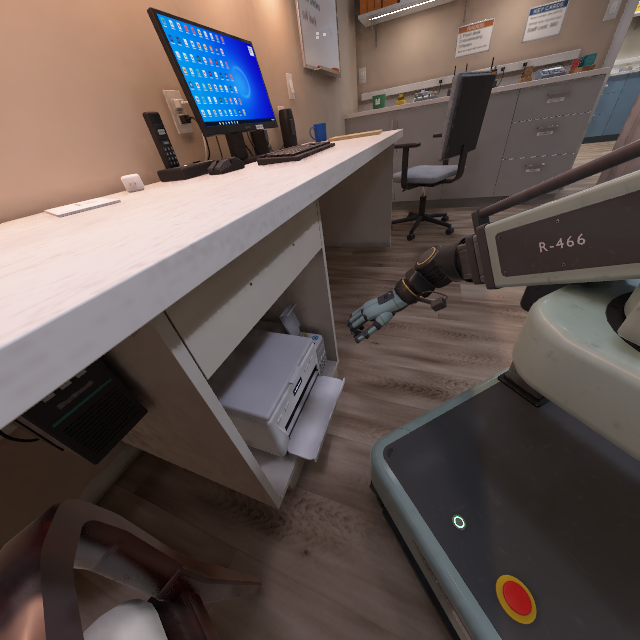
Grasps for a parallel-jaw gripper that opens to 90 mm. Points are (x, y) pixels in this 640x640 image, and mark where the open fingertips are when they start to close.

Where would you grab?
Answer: [[500, 570], [535, 629]]

